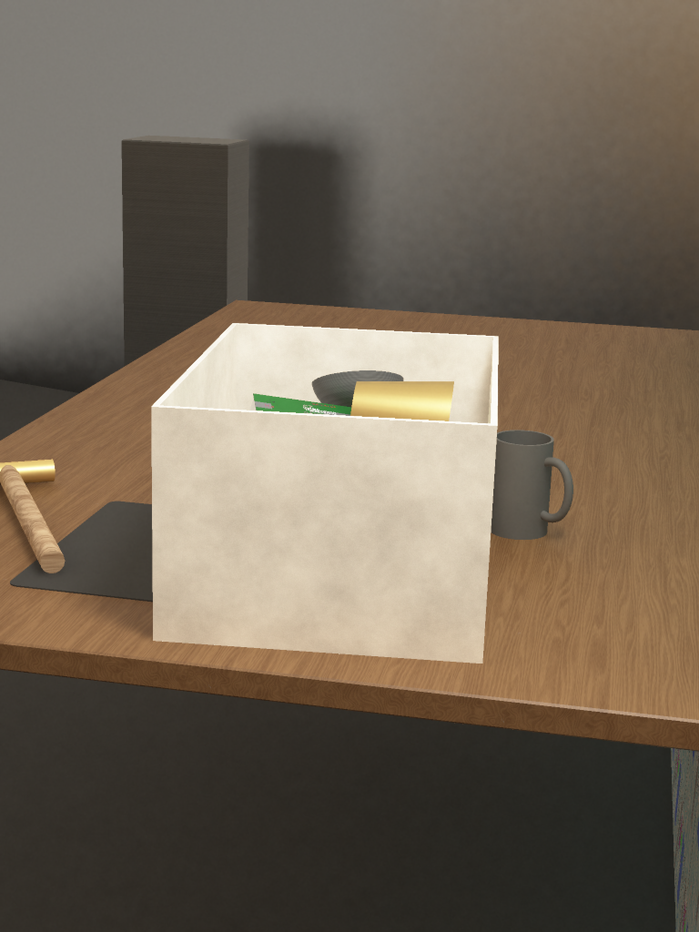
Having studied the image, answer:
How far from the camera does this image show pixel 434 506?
49.70 inches

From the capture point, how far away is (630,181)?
4.253 m

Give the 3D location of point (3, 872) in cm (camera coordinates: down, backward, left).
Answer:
(65.1, -232.8, 55.5)

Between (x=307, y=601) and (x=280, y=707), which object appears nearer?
(x=307, y=601)

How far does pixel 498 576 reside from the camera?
4.965 ft

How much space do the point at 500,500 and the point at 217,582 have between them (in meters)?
0.438

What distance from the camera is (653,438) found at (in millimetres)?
2075

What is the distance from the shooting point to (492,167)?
14.591 feet

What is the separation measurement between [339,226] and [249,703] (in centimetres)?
220.6

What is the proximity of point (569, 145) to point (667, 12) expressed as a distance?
464 mm

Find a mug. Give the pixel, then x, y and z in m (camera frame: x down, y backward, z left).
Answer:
(526, 485), at (0.022, -1.610, -0.196)

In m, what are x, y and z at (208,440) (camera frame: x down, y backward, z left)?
(-0.022, -1.266, 0.123)

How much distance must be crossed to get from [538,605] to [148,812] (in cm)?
129.5

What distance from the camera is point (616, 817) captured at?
255.4cm

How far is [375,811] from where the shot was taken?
2549mm

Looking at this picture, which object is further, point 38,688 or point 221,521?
point 38,688

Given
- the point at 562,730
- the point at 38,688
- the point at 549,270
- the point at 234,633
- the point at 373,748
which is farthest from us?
the point at 549,270

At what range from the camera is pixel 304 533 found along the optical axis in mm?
1281
